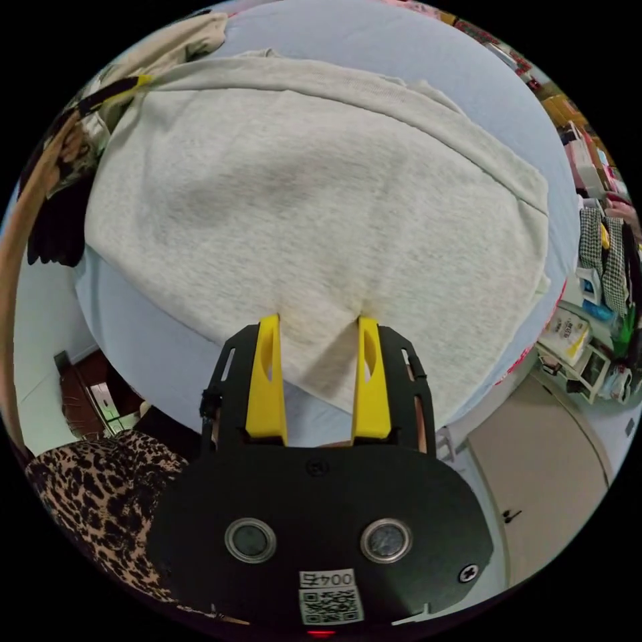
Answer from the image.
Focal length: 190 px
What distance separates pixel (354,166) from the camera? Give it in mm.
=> Pixel (354,166) sits about 110 mm away.
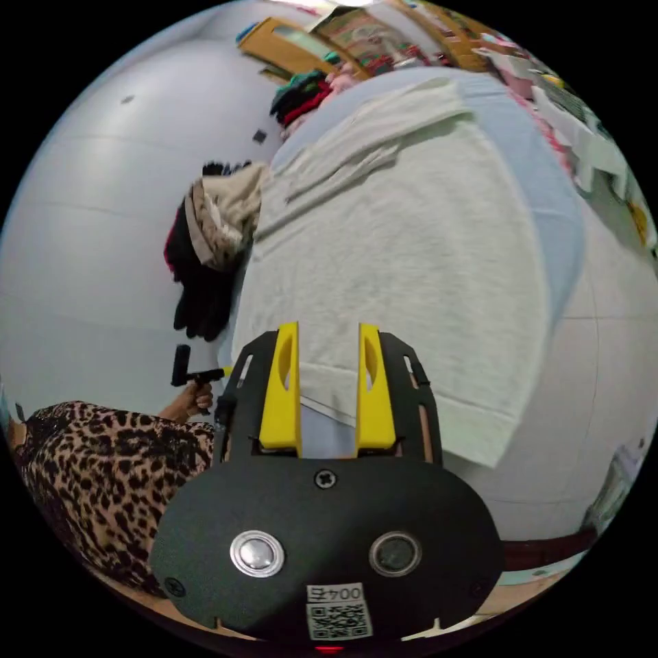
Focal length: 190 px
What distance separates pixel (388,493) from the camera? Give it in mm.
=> Pixel (388,493) sits about 41 mm away.
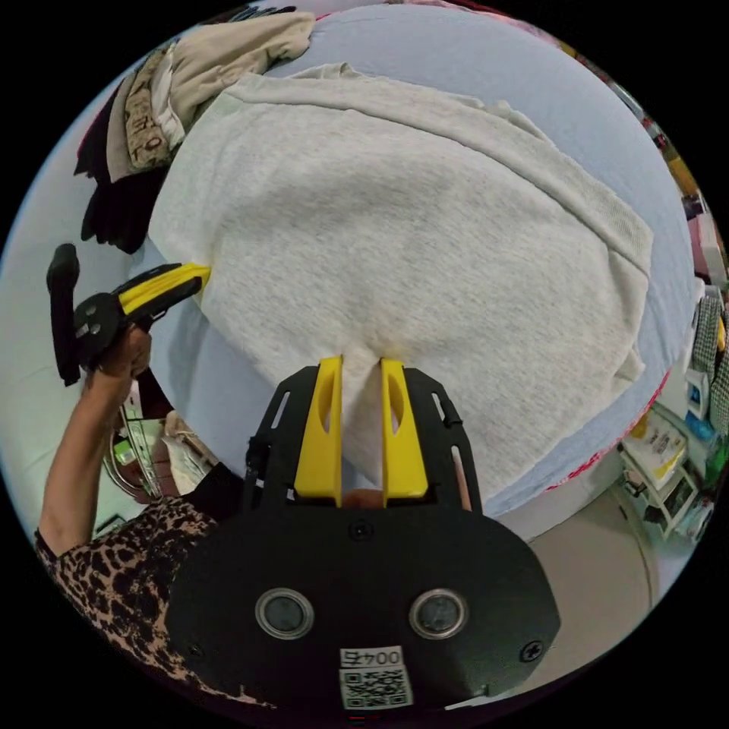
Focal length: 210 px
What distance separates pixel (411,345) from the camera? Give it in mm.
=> Pixel (411,345) sits about 157 mm away.
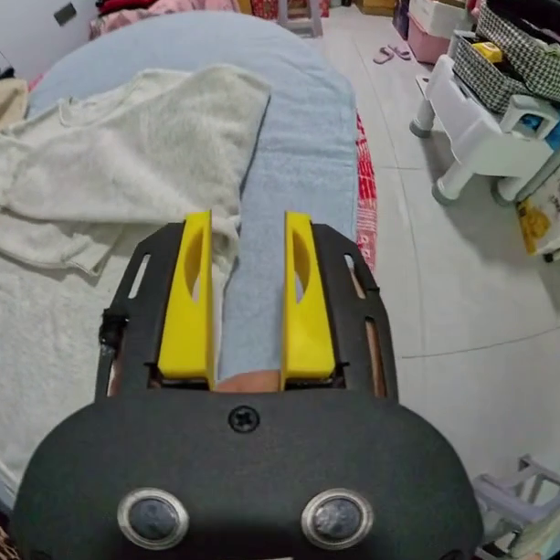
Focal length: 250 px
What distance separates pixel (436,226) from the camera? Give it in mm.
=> Pixel (436,226) sits about 1227 mm away.
